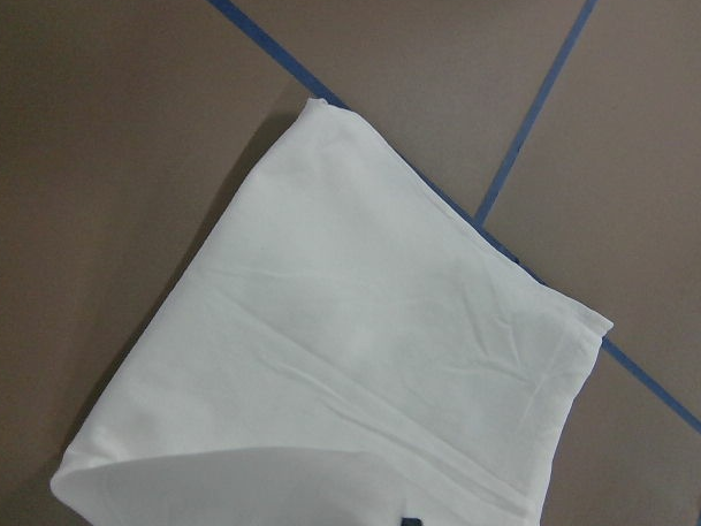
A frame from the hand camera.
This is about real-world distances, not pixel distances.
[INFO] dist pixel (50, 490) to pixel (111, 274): 11.9 cm
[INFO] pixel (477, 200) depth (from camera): 41.6 cm
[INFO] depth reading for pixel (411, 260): 38.6 cm
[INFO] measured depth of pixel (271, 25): 34.6 cm
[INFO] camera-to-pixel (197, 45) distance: 32.5 cm
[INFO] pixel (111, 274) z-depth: 30.0 cm
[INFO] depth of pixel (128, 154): 30.6 cm
